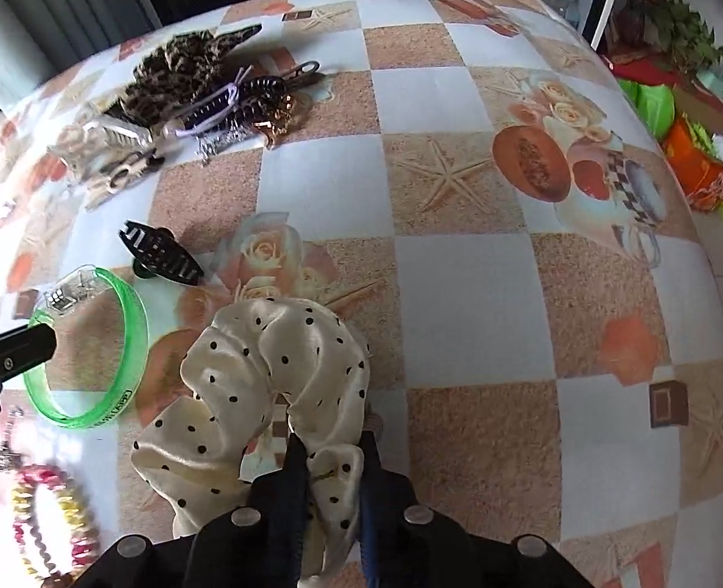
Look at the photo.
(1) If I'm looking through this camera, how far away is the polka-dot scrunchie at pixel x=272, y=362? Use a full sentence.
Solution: Along the camera's viewing axis, the polka-dot scrunchie at pixel x=272, y=362 is 11.7 cm out.
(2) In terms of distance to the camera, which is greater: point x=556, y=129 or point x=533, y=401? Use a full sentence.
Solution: Checking point x=556, y=129 against point x=533, y=401, the farther from the camera turns out to be point x=556, y=129.
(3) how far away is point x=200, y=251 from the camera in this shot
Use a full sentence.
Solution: Measured from the camera, point x=200, y=251 is 16.8 cm away.
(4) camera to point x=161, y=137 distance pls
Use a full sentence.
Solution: From where the picture was taken, point x=161, y=137 is about 19.2 cm away.
